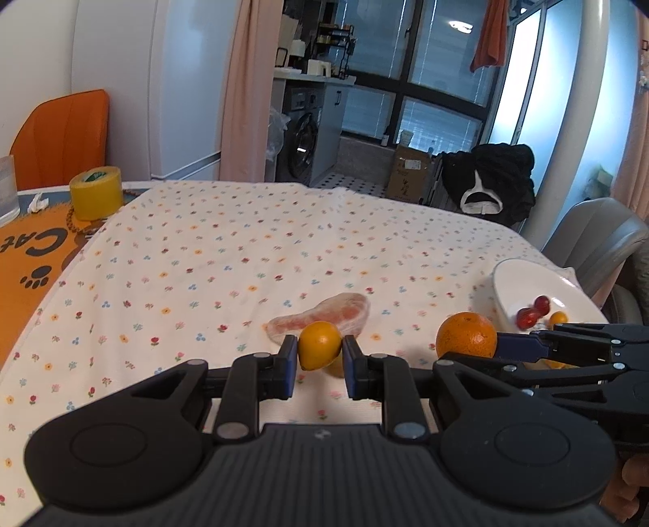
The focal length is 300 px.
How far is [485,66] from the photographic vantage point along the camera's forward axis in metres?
1.496

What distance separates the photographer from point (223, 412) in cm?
6.7

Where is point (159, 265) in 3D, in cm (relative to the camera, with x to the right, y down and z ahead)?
(-15.9, -0.6, 26.6)

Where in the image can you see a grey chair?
[596, 239]

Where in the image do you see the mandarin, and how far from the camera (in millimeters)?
[467, 335], 166 millimeters

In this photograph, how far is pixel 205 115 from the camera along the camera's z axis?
0.880 m

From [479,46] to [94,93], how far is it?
7.332ft

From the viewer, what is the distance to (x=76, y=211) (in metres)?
0.304

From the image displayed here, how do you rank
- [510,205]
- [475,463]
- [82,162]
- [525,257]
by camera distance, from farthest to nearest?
[510,205]
[82,162]
[525,257]
[475,463]

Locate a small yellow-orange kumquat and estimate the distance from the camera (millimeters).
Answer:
(319,345), 139 millimeters

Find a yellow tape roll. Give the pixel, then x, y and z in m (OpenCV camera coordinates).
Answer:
(96, 191), at (-0.289, -0.102, 0.299)

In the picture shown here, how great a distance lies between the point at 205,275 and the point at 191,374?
193 millimetres

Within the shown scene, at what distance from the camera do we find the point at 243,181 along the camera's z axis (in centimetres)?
115.4

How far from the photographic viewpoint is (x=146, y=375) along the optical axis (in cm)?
17.2

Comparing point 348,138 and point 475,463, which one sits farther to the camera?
point 348,138

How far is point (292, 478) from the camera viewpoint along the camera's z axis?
4.6cm

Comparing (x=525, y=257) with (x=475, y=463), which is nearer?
(x=475, y=463)

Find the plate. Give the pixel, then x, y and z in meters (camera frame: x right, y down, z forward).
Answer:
(511, 280), at (0.224, 0.011, 0.306)

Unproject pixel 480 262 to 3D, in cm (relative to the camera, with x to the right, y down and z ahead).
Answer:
(21.3, -1.2, 36.5)

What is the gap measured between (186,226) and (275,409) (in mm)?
241

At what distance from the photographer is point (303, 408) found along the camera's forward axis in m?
0.181

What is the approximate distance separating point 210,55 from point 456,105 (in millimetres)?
2224
